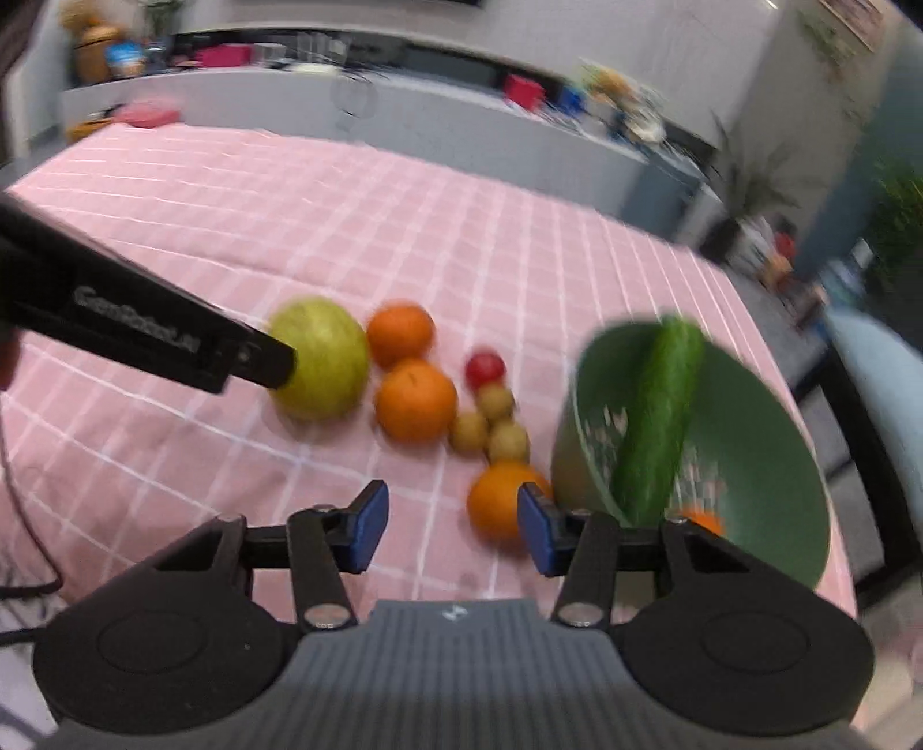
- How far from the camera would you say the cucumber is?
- Approx. 222 millimeters
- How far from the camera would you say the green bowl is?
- Approx. 228 millimeters
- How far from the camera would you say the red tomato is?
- Approx. 276 millimeters
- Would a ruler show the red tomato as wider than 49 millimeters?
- No
